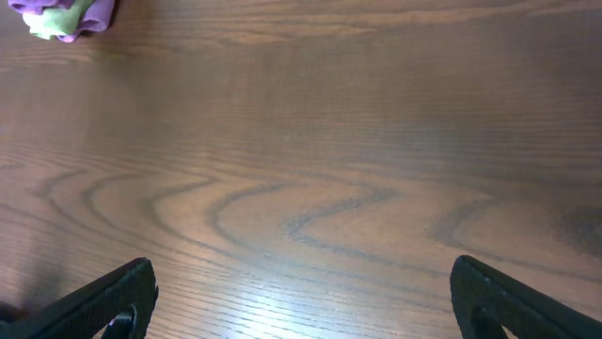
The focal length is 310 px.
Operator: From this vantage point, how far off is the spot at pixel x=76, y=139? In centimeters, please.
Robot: 45 cm
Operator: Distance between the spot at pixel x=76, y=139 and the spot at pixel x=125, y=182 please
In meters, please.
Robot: 0.13 m
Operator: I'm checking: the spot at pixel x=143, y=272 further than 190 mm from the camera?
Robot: nope
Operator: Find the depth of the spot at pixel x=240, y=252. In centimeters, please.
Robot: 32 cm
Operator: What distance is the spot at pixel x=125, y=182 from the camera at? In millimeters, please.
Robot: 396 mm
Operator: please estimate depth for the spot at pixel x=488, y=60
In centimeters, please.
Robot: 29 cm
